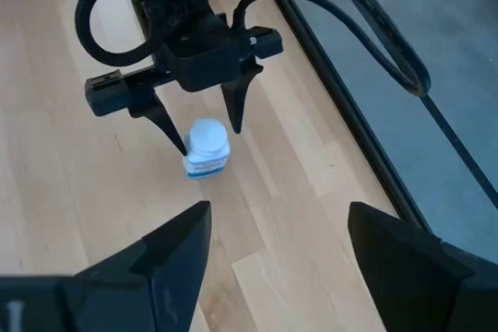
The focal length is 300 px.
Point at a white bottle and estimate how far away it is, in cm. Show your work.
Pixel: (207, 141)
Opposite edges: (186, 148), (229, 148)
Size in the image = 229 - 186 = 43 px
Real size ≈ 4.5 cm
Distance = focal length * real size / size in the image = 300 * 4.5 / 43 = 31.4 cm
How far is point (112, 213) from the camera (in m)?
0.342
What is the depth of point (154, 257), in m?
0.065
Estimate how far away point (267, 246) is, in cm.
36.5
